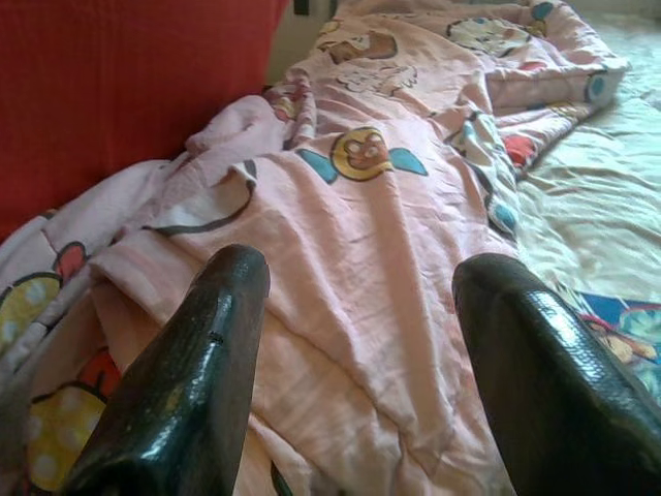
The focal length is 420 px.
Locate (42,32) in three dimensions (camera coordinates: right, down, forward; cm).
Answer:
(-18.8, -13.7, 26.9)

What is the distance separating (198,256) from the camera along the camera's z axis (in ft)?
0.945

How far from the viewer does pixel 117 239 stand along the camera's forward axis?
0.341 metres

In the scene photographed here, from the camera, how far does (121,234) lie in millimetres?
342

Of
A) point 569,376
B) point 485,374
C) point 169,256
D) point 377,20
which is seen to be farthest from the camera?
point 377,20

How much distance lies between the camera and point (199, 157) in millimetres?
399

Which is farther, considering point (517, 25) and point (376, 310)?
point (517, 25)

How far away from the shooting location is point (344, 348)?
10.85 inches

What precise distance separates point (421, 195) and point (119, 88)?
0.290 m

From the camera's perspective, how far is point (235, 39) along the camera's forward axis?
0.512 metres

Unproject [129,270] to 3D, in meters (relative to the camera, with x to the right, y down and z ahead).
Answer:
(-0.137, 0.018, 0.280)

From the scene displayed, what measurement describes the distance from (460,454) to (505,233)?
23.2cm

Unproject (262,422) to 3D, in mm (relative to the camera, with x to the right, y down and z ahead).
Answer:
(-43, 111, 256)

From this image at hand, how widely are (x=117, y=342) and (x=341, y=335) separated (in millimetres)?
148

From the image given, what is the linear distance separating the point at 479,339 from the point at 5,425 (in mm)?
315

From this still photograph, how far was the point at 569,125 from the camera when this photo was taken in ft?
2.133

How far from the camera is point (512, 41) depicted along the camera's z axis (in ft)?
3.081

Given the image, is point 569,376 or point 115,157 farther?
point 115,157

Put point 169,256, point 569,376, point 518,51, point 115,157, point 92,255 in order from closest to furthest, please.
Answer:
point 569,376 < point 169,256 < point 92,255 < point 115,157 < point 518,51

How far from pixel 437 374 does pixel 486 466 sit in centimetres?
6.5

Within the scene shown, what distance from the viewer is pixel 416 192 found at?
0.396m

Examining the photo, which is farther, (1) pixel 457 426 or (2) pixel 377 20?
(2) pixel 377 20

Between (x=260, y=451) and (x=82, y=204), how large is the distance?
26.9 cm
